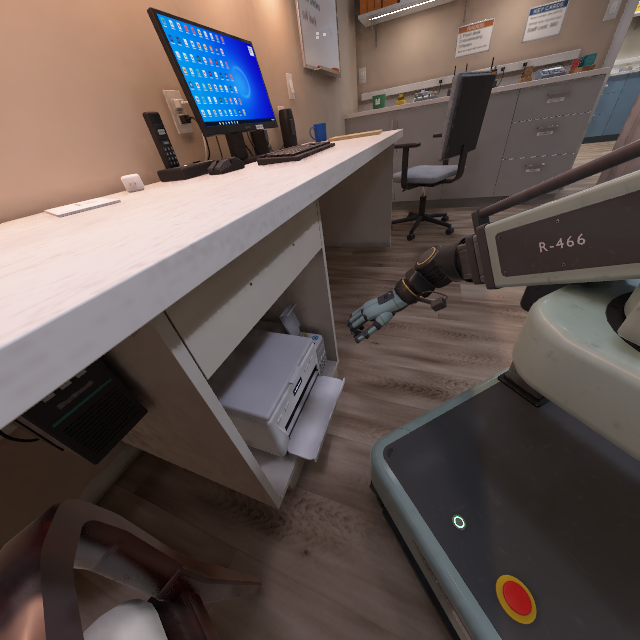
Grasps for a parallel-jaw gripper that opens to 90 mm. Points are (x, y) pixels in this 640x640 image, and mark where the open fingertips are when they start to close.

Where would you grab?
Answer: [[500, 570], [535, 629]]

